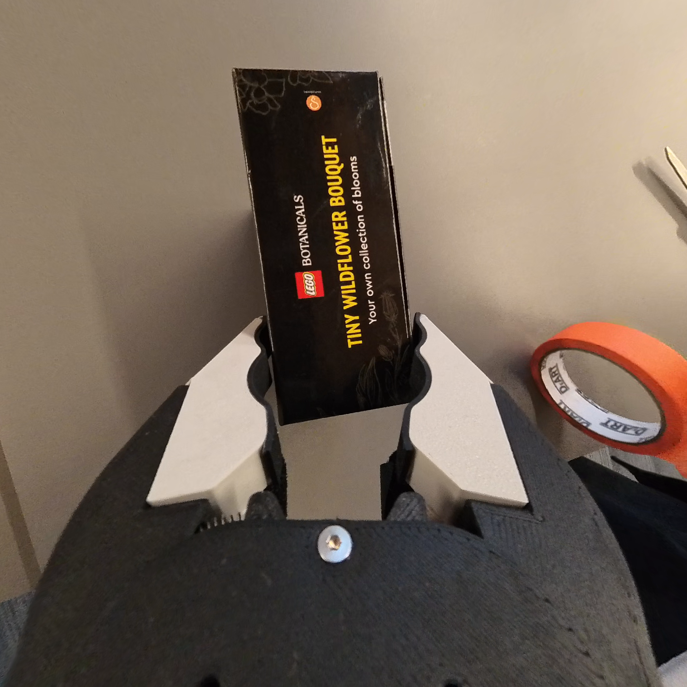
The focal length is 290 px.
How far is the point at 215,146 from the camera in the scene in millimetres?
208

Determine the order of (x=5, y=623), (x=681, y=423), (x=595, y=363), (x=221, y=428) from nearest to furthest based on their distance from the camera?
(x=221, y=428) < (x=681, y=423) < (x=595, y=363) < (x=5, y=623)

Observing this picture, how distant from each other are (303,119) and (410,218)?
0.15 metres

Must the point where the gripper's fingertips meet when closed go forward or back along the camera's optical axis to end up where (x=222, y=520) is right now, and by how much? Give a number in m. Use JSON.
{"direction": "back", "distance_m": 0.087}

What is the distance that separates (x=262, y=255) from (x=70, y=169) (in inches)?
7.55

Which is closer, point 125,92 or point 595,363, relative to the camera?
point 125,92

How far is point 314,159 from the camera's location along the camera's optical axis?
108mm

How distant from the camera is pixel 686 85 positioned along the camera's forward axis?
11.63 inches

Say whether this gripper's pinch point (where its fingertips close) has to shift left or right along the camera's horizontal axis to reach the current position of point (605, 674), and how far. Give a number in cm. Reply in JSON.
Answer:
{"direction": "right", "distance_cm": 3.6}

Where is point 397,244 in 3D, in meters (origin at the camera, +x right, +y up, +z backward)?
(0.021, 0.039, -0.115)

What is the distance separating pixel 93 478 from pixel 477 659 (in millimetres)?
246

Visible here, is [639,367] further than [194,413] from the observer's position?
Yes

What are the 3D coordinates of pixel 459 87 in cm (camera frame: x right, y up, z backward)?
(9.9, 21.8, -24.5)

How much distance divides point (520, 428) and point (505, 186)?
26.0 centimetres

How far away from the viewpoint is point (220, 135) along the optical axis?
20.8cm

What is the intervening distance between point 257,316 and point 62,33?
0.22 meters

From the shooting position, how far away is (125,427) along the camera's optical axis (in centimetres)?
19.7

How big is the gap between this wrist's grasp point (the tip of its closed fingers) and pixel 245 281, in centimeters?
9.8

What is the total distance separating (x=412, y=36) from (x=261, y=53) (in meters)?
0.12

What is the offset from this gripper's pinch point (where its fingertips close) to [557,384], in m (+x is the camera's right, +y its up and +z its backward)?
(0.188, -0.050, -0.099)

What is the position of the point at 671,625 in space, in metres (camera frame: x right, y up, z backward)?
(0.209, -0.180, -0.184)

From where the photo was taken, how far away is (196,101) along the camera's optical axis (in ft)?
0.67

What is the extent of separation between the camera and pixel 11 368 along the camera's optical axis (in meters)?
0.18

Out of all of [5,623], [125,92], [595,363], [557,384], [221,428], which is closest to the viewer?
[221,428]

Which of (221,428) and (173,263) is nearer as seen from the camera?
(221,428)

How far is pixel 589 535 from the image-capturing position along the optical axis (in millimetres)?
54

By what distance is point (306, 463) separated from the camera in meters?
0.22
